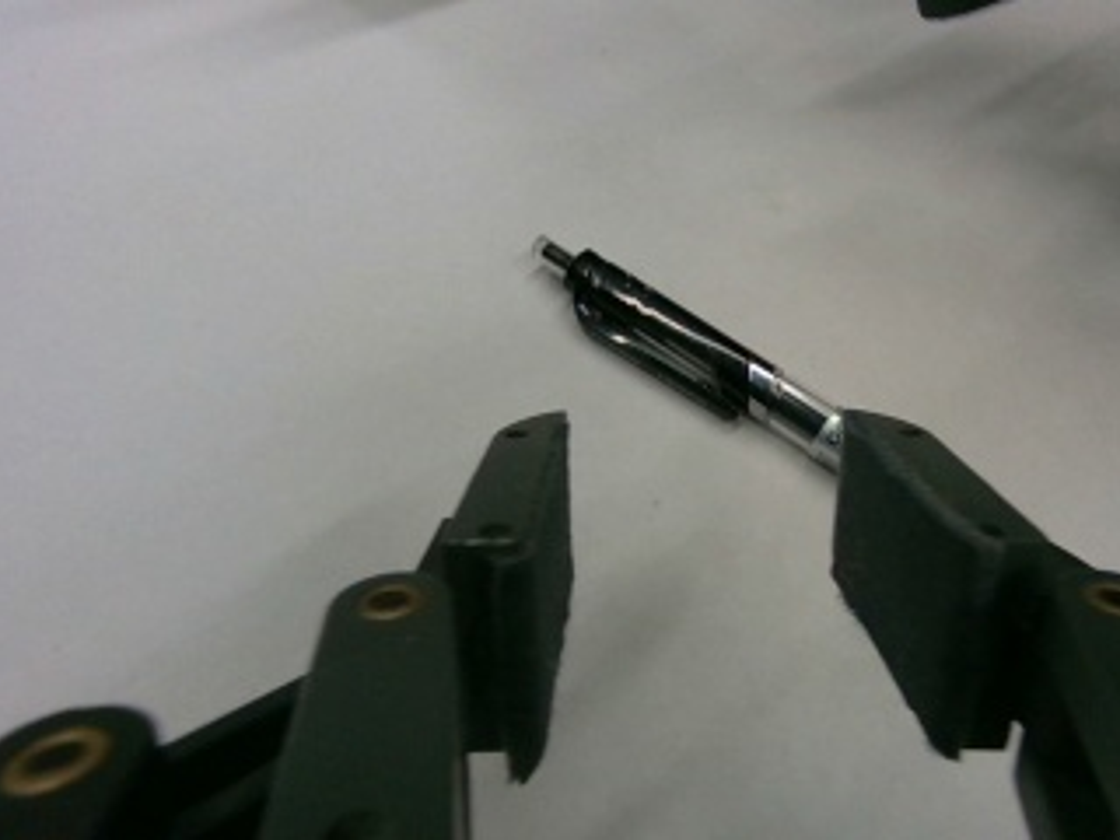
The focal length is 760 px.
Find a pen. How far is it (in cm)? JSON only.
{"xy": [635, 323], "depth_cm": 16.4}
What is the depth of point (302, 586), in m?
0.134
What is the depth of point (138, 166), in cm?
18.4
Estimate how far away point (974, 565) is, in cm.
7.2
